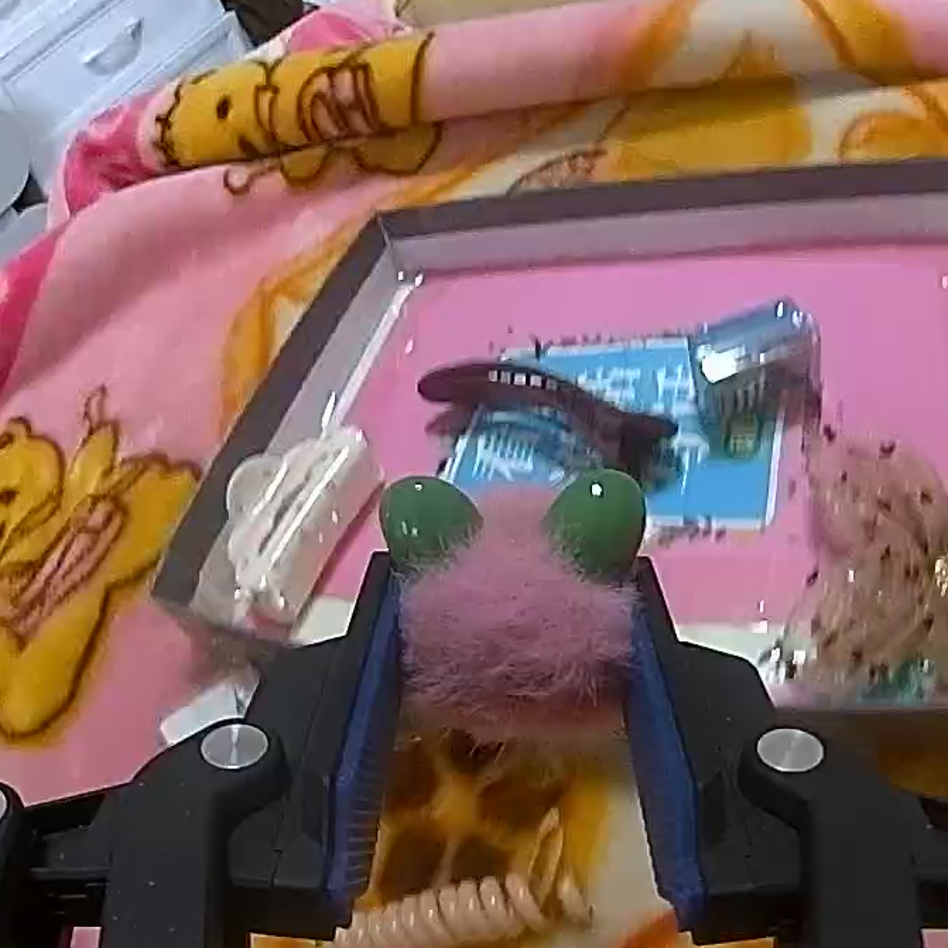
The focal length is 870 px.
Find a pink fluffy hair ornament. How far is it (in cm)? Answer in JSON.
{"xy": [513, 598], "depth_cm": 11.1}
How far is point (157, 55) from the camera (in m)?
1.432
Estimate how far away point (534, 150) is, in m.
0.496
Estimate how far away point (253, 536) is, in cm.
30.7
